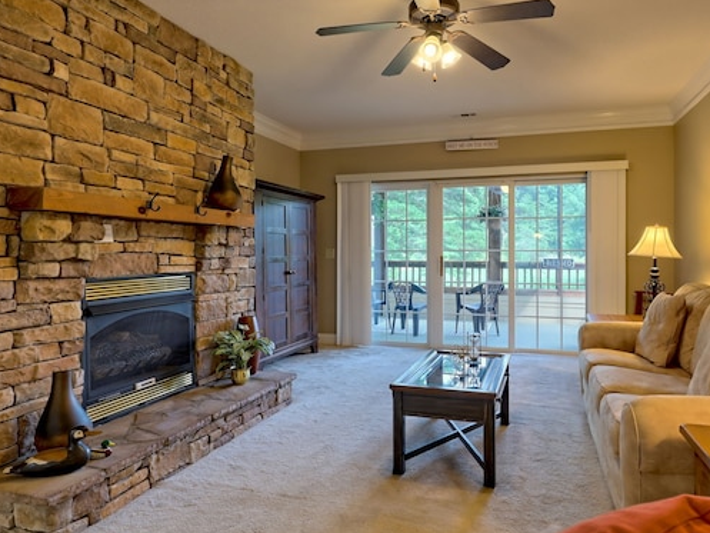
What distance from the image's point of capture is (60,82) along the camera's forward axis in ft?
8.32

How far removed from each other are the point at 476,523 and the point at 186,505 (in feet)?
4.43

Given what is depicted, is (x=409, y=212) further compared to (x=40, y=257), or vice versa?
(x=409, y=212)

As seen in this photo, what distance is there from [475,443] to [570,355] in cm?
281

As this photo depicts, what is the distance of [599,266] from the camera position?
5.10 m

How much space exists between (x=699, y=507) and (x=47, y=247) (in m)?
2.62

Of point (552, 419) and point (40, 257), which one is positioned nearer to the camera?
point (40, 257)

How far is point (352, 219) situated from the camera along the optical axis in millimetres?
6039

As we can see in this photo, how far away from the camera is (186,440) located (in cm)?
274

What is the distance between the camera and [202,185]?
3528 mm

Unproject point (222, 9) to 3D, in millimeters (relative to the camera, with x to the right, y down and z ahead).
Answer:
(-804, -1567, 3037)

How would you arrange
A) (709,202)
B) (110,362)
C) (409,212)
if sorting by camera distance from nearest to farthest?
(110,362) < (709,202) < (409,212)

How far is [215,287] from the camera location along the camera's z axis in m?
3.61

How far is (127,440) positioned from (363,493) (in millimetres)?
1210

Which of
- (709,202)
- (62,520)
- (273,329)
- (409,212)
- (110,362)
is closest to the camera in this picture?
(62,520)

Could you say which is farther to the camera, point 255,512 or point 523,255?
point 523,255

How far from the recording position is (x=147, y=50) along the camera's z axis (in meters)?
3.05

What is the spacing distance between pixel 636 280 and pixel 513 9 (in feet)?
12.3

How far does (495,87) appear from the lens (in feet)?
14.2

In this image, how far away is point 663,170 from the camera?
4.86 m

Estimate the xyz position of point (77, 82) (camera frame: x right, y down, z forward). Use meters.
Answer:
(-1.43, -0.95, 2.62)

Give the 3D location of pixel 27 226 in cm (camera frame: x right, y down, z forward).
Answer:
(-149, -18, 231)

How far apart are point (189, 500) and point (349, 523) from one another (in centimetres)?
81
